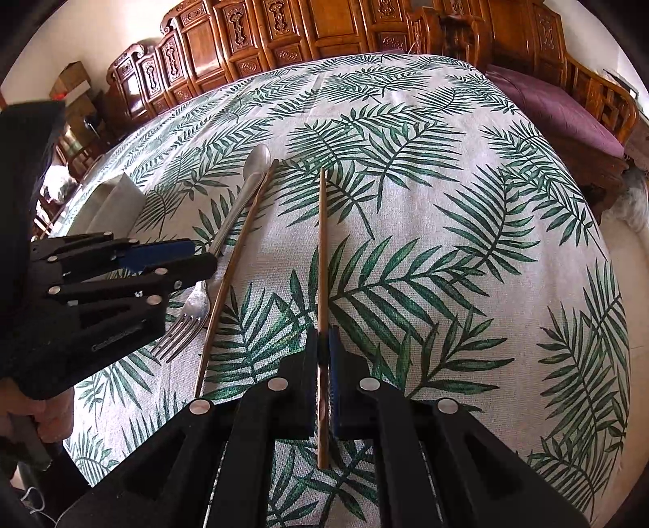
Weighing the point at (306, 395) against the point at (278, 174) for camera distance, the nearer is the point at (306, 395).
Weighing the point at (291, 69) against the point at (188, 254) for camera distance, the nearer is the point at (188, 254).
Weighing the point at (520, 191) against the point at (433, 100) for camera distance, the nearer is the point at (520, 191).
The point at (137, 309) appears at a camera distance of 8.2 cm.
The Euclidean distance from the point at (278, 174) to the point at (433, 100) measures 22.4 cm.
